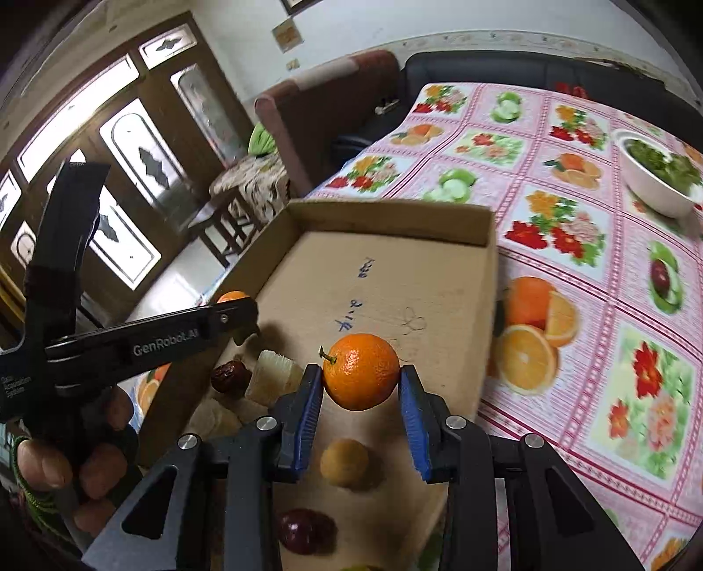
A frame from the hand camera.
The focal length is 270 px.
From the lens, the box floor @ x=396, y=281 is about 207mm away.
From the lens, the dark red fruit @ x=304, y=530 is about 100mm away.
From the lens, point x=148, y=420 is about 154mm away.
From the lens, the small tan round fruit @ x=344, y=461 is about 120mm away.
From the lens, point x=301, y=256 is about 261mm away.
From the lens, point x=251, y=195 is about 1718mm away.
